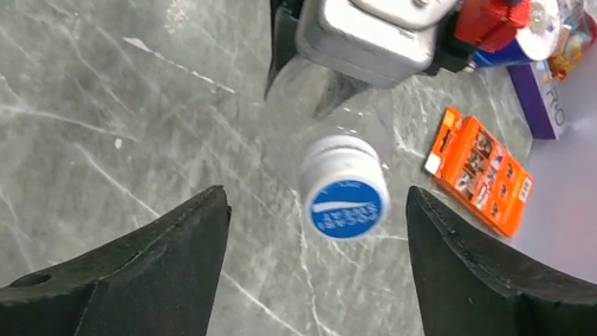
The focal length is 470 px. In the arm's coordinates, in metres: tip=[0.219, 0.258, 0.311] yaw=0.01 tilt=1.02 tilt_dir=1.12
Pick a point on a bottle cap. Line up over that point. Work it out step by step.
Bottle cap: at (342, 183)
Where the gripper would land: (307, 196)
Gap right in the picture ≈ 0.009 m
Gap up in the picture ≈ 0.004 m
Picture right, in the arm's axes = (cos(yaw), sin(yaw)) = (cos(0.01), sin(0.01)) = (1.000, 0.010)
Picture up, in the arm's axes = (-sin(yaw), cos(yaw)) = (-0.010, 1.000)
Move = gap right * picture right + gap up * picture up = 0.009 * (1.000, 0.010) + 0.004 * (-0.010, 1.000) = (0.009, 0.004) m
Target = tip + move = (0.219, 0.258) + (0.009, 0.004) = (0.228, 0.262) m
Length of the move = sqrt(0.009^2 + 0.004^2) = 0.010 m
Lined up before the move (within 0.02 m)? 0.010 < 0.02, so yes
